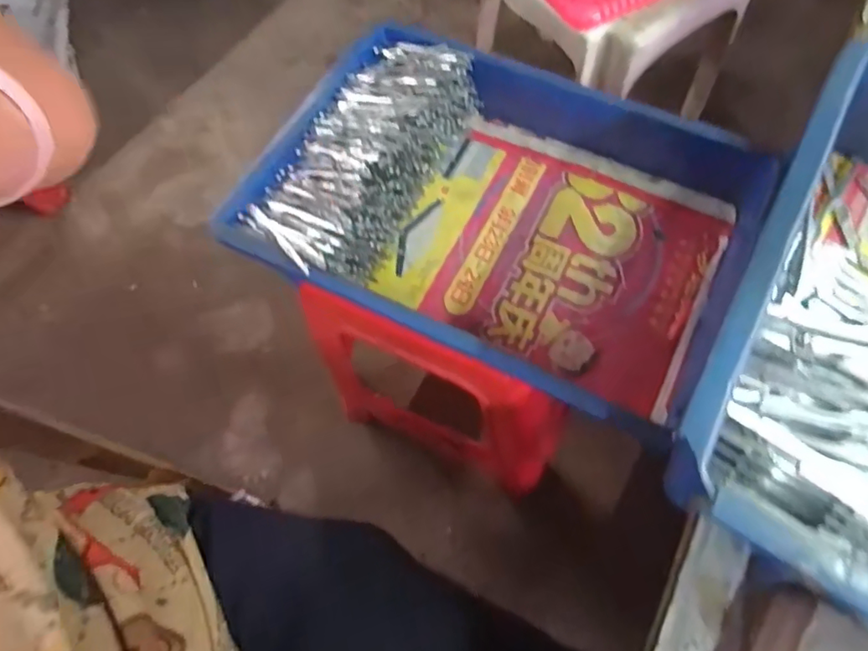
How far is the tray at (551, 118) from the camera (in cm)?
49.9
